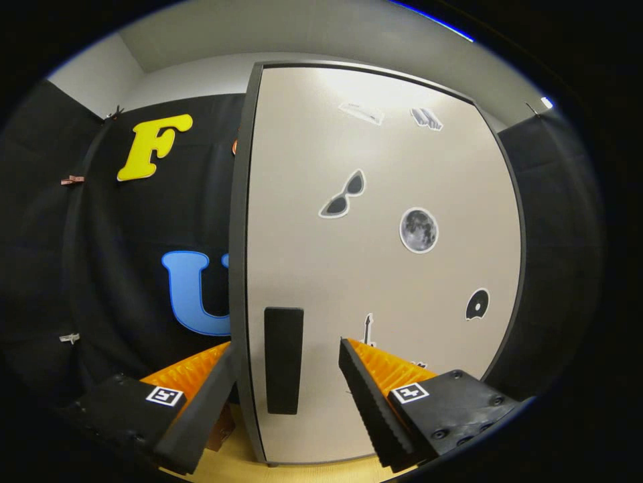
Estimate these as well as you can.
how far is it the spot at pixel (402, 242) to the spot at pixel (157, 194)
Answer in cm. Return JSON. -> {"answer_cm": 68.0}
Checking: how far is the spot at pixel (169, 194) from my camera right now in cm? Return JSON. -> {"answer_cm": 53.2}
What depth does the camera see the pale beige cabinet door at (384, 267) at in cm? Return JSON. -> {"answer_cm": 18.5}
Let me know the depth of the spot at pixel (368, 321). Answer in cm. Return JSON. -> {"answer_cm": 17.8}
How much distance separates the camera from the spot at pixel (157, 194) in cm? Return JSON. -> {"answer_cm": 52.1}
